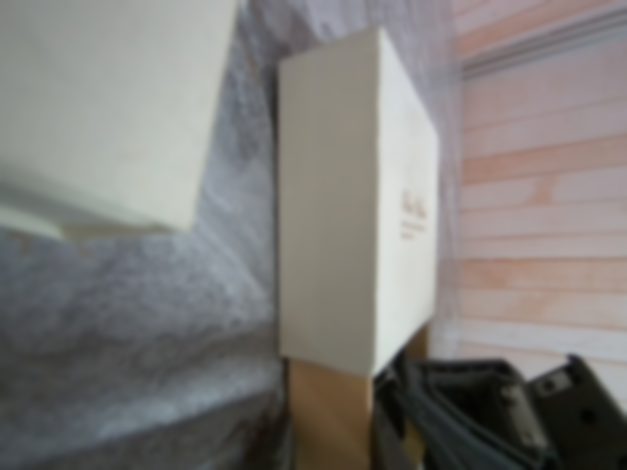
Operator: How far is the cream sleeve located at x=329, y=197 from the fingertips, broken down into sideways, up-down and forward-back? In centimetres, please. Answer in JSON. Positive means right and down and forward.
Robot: {"right_cm": -0.1, "down_cm": -6.5, "forward_cm": 2.2}
